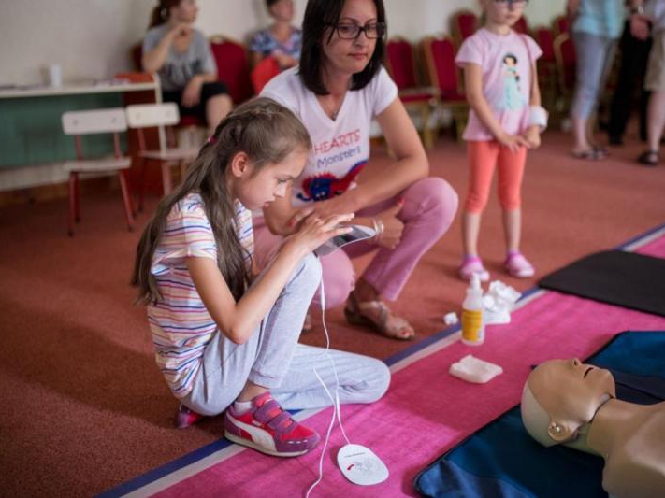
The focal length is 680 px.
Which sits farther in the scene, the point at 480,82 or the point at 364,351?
the point at 480,82

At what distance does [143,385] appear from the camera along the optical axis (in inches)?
72.5

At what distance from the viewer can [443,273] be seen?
8.81 ft

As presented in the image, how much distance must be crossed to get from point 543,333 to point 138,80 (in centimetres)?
288

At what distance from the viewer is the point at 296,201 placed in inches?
78.9

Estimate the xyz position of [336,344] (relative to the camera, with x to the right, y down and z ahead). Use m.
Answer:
(0.01, 0.29, 2.06)

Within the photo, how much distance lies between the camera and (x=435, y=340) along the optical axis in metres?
2.04

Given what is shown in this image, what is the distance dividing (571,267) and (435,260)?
0.54 meters

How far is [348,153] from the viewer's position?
6.60 ft

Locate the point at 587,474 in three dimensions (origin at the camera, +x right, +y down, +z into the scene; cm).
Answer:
(51, 45, 135)

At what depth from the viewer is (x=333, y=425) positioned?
158 cm

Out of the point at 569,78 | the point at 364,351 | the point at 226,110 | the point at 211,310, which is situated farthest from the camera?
the point at 569,78

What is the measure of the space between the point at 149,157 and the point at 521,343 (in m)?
2.49

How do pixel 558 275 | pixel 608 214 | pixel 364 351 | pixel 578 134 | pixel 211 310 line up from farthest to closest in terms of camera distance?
pixel 578 134, pixel 608 214, pixel 558 275, pixel 364 351, pixel 211 310

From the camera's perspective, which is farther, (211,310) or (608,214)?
(608,214)

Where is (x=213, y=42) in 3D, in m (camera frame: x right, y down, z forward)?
(-0.81, -1.41, 4.64)

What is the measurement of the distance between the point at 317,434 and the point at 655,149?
4.06 metres

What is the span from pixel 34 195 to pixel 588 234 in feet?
10.4

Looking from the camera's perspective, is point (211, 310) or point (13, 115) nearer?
point (211, 310)

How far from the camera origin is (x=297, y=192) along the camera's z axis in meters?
2.01

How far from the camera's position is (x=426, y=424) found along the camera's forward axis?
1.58 m

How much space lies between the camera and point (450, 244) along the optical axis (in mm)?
3046

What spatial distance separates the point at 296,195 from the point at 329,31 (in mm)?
484
